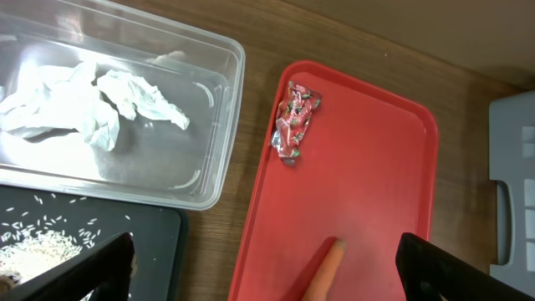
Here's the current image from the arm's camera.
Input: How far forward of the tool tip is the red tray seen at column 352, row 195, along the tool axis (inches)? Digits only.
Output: 10.9
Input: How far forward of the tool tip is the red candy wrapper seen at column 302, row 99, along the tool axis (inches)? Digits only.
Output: 12.8
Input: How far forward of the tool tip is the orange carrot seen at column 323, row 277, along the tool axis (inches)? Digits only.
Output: 7.2
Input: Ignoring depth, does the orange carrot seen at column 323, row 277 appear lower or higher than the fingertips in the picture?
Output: lower
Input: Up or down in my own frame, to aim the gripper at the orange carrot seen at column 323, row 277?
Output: down
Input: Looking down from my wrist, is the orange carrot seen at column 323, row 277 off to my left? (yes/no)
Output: no
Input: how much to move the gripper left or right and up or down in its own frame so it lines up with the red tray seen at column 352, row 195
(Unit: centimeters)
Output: right by 13.1; down by 17.4
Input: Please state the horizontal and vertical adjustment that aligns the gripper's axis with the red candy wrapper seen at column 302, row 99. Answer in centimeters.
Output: right by 5.1; down by 3.7
